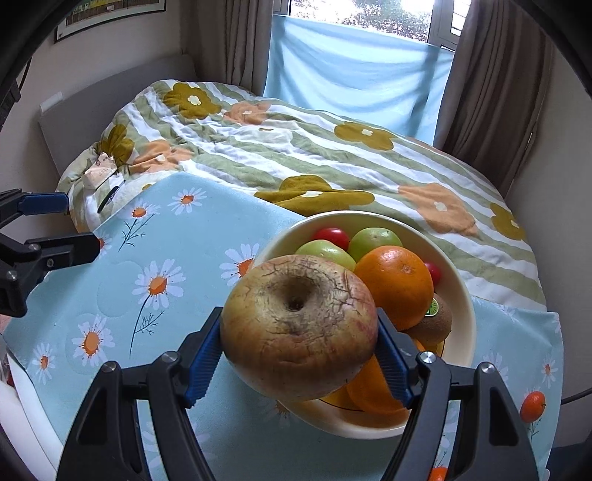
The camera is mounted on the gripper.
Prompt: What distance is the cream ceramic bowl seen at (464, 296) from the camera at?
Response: About 165 millimetres.

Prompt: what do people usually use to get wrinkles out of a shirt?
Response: an iron or a steamer

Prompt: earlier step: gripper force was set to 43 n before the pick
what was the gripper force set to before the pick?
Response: 43 n

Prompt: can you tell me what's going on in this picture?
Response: a gripper is holding a wrinkled apple over a bowl of fruit on a table, with a bed and a window behind it.

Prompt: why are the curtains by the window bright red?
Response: they aren't red, the curtains are a dull grey-brown.

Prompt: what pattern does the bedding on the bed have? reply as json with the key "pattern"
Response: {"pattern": "stripes with large flowers"}

